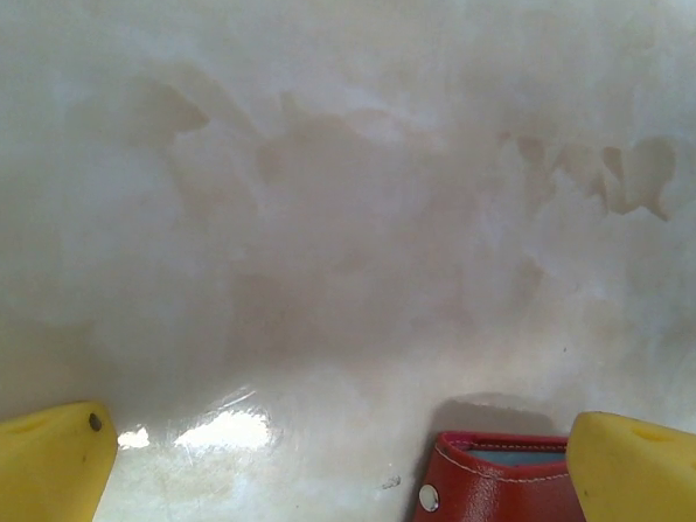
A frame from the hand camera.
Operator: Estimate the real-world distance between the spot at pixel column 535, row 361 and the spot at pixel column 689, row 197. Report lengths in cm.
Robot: 9.0 cm.
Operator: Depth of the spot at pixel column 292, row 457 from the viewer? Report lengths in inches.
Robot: 4.5 in.
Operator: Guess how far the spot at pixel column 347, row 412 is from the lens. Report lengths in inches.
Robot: 4.7 in.
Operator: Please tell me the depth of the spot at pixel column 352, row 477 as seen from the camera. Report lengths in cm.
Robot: 12.3 cm.
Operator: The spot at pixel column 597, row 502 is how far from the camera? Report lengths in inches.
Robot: 3.4 in.
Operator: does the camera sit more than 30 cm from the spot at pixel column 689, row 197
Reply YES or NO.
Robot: NO.
